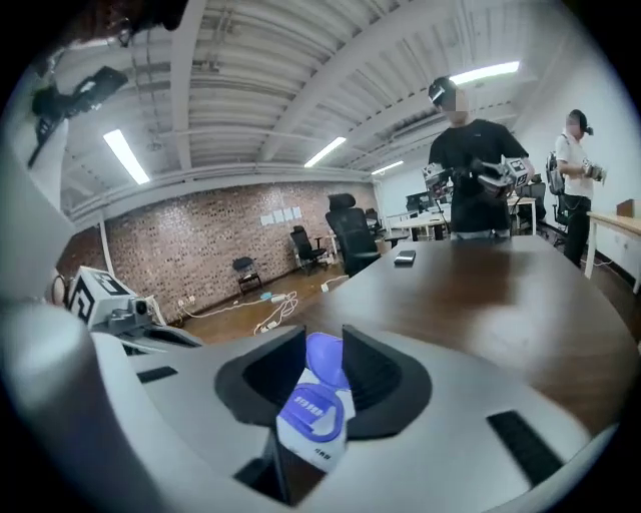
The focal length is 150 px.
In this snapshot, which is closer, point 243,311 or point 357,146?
point 243,311

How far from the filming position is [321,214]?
4.593 metres

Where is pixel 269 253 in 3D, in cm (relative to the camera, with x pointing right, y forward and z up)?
(-125.1, 356.7, -4.8)

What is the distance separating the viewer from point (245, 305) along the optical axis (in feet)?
8.338

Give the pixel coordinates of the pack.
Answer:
(315, 422)

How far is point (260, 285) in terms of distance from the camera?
3214mm

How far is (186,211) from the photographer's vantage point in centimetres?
240.7

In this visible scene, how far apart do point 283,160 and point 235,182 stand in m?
1.465

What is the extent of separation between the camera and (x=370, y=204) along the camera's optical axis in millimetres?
5949

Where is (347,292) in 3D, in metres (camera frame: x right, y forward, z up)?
(0.087, 0.493, -0.135)

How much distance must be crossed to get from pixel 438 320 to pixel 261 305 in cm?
265.8

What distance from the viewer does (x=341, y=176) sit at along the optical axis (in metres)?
4.889

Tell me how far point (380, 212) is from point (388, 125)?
345.1 cm

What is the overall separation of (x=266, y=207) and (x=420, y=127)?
13.502 feet

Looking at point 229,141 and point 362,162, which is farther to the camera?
point 362,162

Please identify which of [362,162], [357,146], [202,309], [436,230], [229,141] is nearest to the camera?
[436,230]

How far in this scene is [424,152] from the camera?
378.5cm

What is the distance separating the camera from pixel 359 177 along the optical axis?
532.7cm
